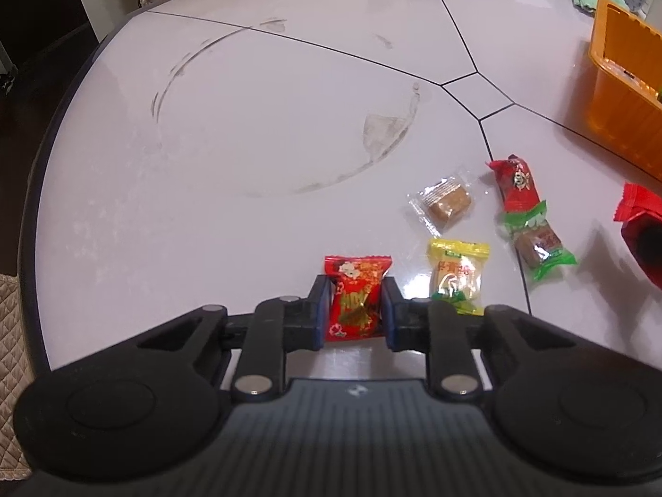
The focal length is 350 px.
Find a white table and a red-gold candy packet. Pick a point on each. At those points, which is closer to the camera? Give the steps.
White table: at (272, 126), depth ≈ 23.8 cm
Red-gold candy packet: at (356, 297), depth ≈ 15.0 cm
Compare the depths: 15.0 < 23.8
Closer to the camera: red-gold candy packet
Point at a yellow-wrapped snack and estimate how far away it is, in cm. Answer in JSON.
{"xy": [456, 272], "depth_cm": 17.1}
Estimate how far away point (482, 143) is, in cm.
23.5
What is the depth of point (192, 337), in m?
0.075
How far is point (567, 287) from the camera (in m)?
0.177
